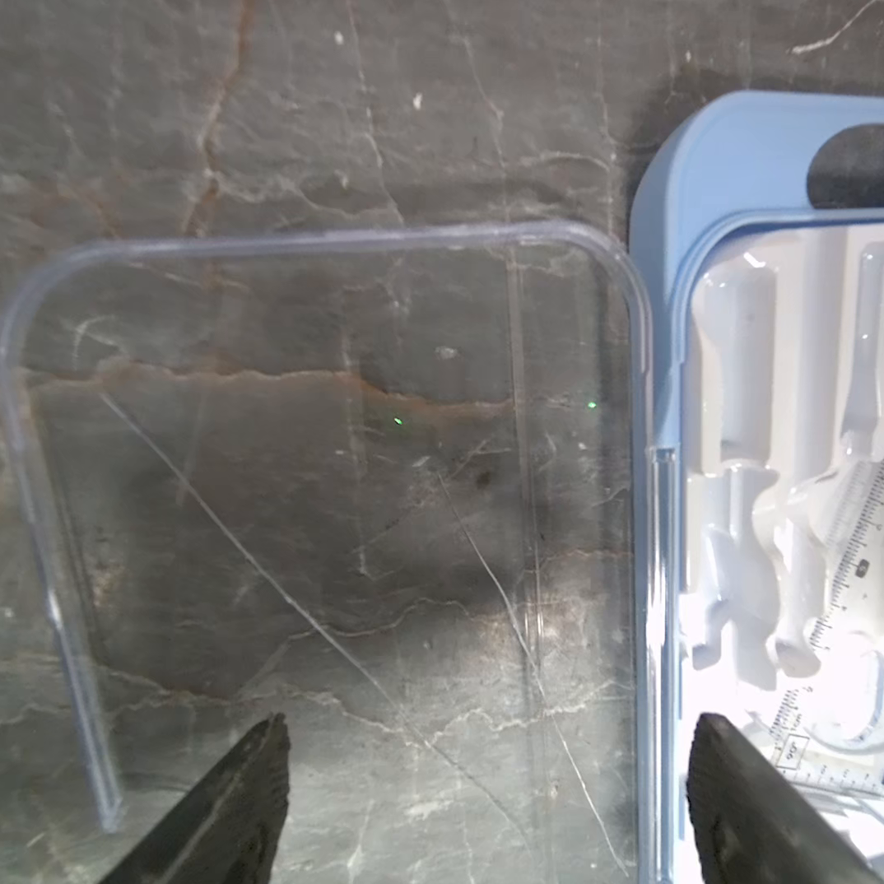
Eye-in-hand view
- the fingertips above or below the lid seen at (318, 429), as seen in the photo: below
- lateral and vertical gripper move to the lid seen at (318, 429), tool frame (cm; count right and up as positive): [-3, 5]
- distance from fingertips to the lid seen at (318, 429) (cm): 6
